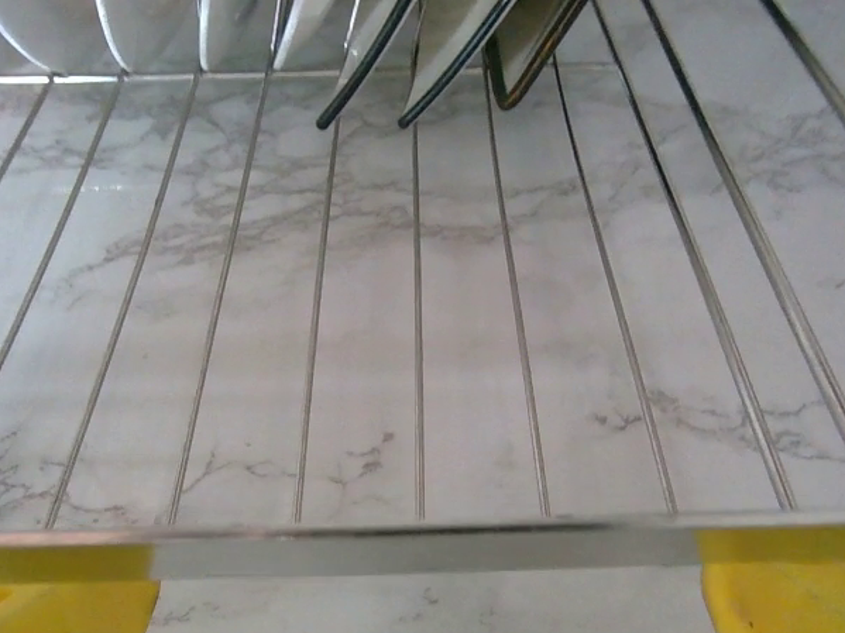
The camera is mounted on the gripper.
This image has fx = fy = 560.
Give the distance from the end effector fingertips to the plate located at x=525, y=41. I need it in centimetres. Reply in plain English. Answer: The gap from the gripper tips to the plate located at x=525, y=41 is around 17.3 cm.
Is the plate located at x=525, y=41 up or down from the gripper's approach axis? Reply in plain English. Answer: For pointing at the plate located at x=525, y=41, the required vertical shift in gripper coordinates is up.
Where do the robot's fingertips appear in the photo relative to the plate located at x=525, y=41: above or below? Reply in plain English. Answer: In the photo, the robot's fingertips are below the plate located at x=525, y=41.
